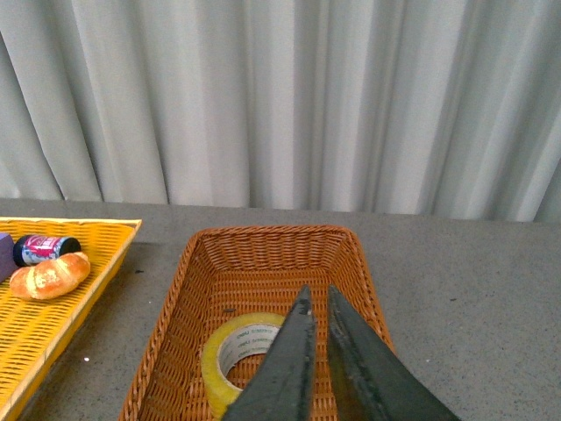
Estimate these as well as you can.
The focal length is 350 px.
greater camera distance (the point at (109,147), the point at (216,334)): The point at (109,147)
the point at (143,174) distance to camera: 705mm
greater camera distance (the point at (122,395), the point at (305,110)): The point at (305,110)
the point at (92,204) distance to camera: 744mm
